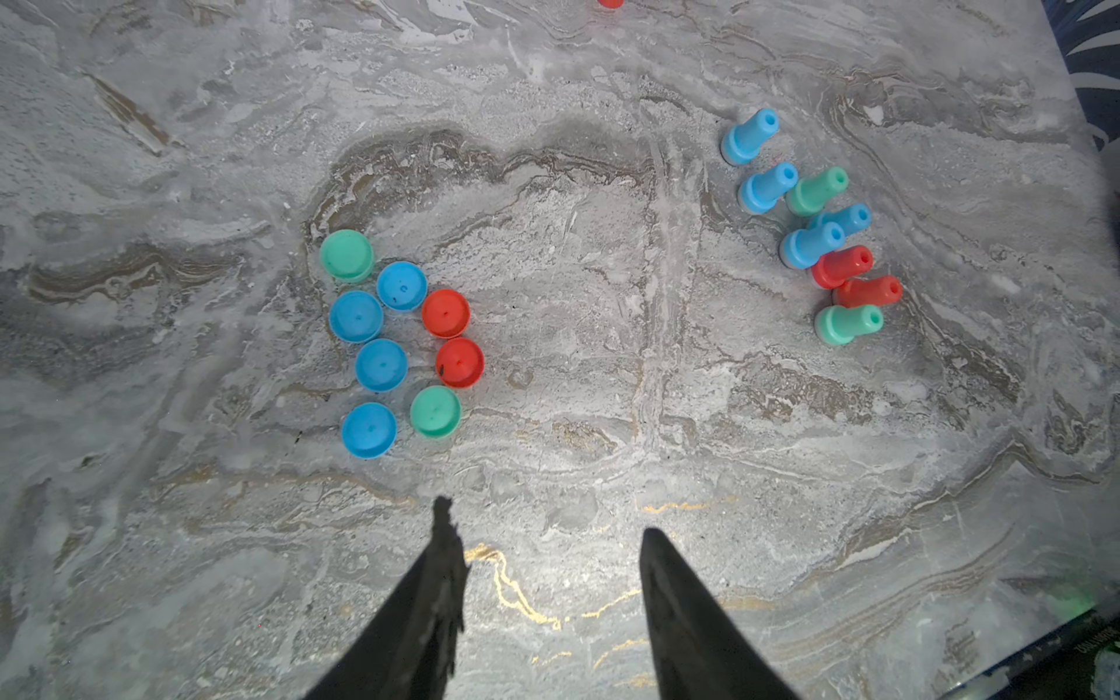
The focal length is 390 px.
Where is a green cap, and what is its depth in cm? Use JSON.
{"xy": [347, 251], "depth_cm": 21.3}
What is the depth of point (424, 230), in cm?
23.1
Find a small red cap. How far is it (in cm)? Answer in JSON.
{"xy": [445, 312], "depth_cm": 22.1}
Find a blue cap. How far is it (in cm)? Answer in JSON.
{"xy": [371, 424], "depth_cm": 20.3}
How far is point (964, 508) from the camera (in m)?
0.289
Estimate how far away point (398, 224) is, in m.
0.228
